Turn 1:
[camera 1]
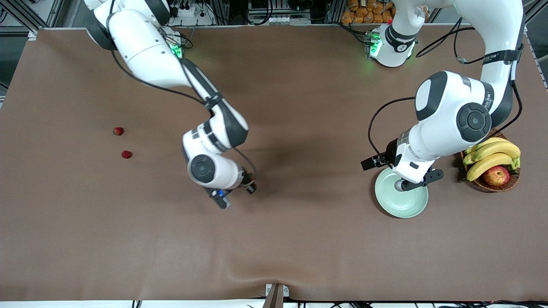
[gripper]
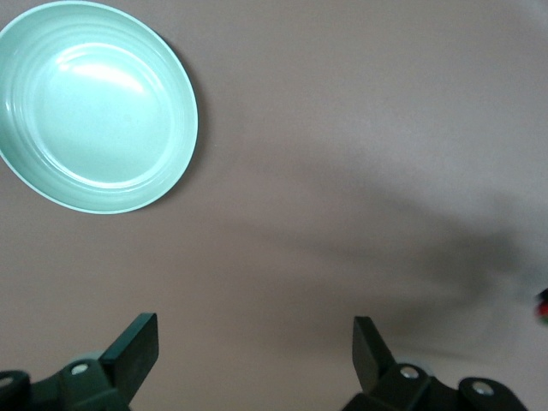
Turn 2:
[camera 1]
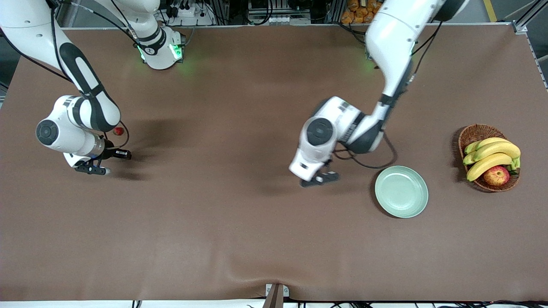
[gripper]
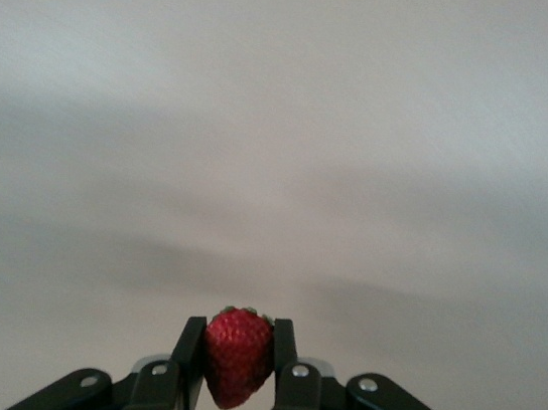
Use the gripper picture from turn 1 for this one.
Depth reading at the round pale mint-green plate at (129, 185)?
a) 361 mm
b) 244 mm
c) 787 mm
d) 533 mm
a) 361 mm
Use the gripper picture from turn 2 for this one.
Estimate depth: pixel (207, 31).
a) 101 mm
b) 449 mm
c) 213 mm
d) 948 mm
c) 213 mm
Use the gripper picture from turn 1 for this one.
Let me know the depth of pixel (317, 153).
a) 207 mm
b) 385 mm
b) 385 mm
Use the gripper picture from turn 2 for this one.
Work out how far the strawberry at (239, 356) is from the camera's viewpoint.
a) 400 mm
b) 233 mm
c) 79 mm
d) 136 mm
d) 136 mm
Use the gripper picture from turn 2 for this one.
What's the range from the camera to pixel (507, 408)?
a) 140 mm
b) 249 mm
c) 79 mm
b) 249 mm
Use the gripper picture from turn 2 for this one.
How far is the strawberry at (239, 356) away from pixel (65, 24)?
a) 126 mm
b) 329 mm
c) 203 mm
c) 203 mm
